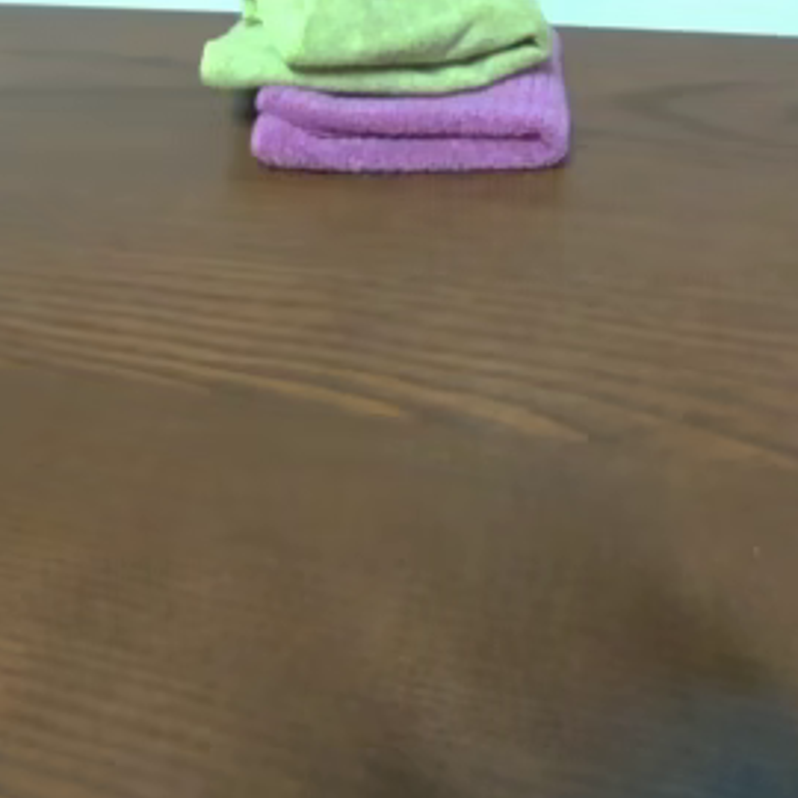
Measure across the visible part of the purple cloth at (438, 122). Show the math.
Actual size ~ 15.3 cm
Endpoints: (252, 144), (566, 108)
Size in pixels = sqrt((566 - 252)**2 + (144 - 108)**2) = 316 px
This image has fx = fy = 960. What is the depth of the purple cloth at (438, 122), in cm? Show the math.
Distance from the camera = focal length * actual size / size in pixels = 960 * 15.3 / 316 = 46.5 cm
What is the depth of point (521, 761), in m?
0.244
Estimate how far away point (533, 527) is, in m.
0.302
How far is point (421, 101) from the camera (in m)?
0.475
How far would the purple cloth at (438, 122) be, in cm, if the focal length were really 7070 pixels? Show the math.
Distance from the camera = focal length * actual size / size in pixels = 7070 * 15.3 / 316 = 342.3 cm
